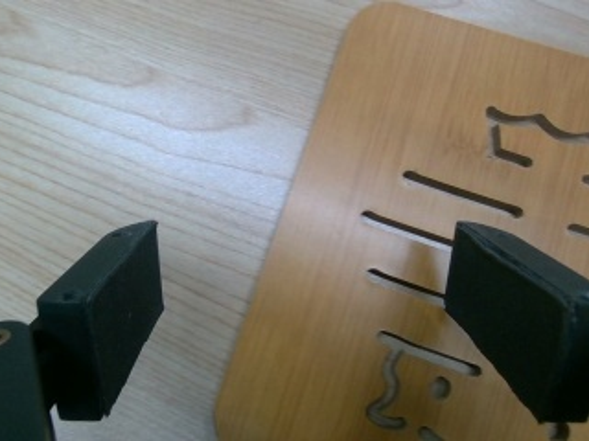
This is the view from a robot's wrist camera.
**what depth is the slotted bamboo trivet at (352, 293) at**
11 cm.

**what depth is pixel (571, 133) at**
12 cm.

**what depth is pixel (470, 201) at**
12 cm.

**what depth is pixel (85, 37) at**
12 cm.

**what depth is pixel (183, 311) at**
11 cm.

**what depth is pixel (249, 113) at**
12 cm.

